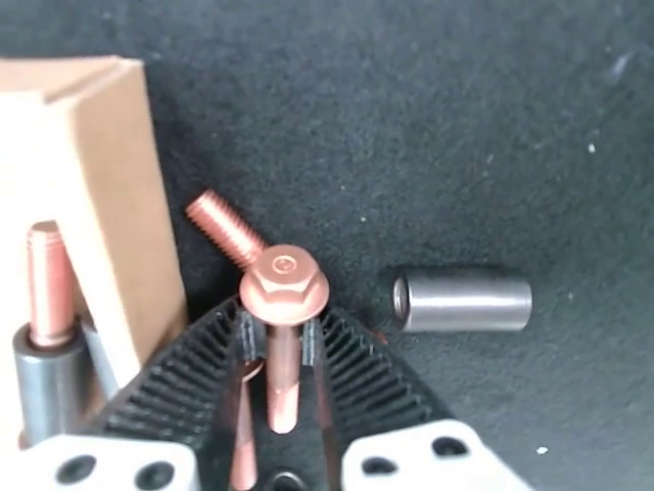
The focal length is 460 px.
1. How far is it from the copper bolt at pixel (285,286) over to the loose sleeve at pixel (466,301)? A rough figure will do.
Looks like 5 centimetres.
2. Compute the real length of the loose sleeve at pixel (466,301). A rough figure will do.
It's 3 centimetres long.
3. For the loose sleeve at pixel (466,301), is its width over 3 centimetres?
no
